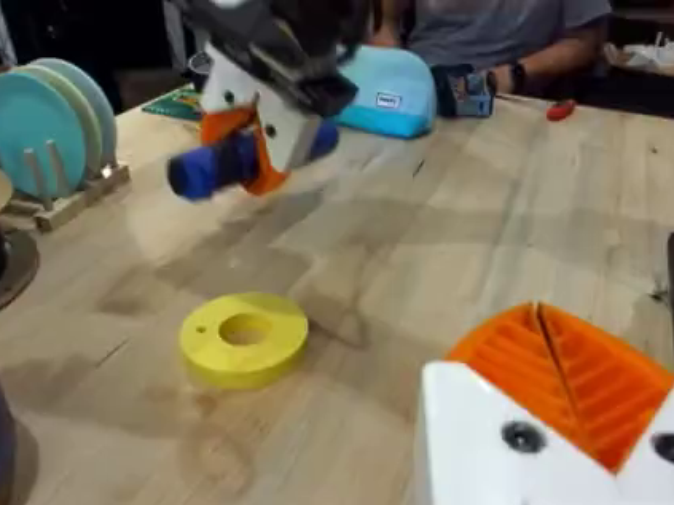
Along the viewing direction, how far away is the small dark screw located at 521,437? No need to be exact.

Around 12 centimetres.

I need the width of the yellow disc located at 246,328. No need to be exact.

I'd say 8 centimetres.

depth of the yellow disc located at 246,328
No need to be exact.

About 43 centimetres from the camera.

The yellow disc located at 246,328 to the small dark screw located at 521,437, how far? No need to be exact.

About 34 centimetres apart.

